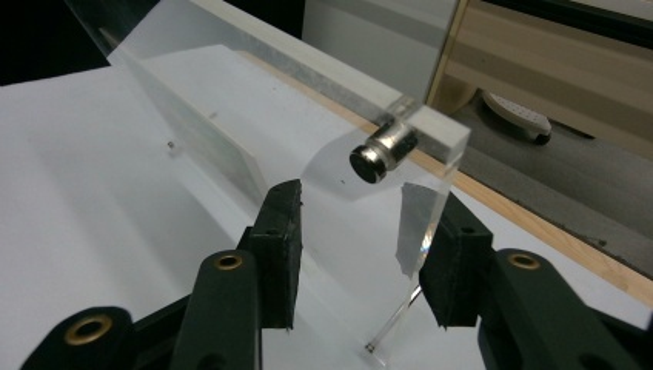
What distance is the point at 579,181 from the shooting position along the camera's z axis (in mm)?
1465

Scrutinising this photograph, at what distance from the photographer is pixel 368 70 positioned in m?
1.582

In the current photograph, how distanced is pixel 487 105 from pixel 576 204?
0.756 m

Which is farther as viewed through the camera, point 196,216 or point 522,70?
point 522,70

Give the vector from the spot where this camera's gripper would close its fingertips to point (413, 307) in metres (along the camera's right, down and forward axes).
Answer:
(0.064, 0.096, 0.166)

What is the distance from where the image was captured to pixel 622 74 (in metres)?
1.014

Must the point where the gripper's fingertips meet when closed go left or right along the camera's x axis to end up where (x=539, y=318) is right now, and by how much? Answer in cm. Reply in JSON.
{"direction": "right", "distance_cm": 2.6}

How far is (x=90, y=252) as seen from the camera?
11.20 inches

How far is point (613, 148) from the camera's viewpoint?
1695 millimetres

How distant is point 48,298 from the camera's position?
253mm

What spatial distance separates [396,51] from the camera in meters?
1.442

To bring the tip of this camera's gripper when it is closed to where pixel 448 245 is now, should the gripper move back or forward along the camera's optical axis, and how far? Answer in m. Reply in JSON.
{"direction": "back", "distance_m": 0.035}

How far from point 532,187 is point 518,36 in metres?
0.618

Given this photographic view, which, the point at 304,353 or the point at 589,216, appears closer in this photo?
the point at 304,353

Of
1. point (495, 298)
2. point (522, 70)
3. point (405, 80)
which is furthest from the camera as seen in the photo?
point (405, 80)

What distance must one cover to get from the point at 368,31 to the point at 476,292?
1.580 meters

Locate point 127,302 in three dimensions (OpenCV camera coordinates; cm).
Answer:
(-15.3, 9.1, 25.6)

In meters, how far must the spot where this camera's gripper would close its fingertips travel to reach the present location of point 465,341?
0.216

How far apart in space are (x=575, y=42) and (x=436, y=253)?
1.320 meters

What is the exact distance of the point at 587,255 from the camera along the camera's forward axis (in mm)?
369

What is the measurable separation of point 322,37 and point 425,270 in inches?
68.63

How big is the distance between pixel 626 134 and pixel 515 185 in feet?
1.327

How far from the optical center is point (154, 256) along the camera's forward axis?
0.289m

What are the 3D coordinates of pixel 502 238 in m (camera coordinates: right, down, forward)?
(0.184, 0.056, 0.347)

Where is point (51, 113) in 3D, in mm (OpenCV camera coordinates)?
(-351, -91, 424)

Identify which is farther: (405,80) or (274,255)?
(405,80)

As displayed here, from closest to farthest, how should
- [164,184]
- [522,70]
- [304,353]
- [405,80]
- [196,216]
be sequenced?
[304,353] < [196,216] < [164,184] < [522,70] < [405,80]
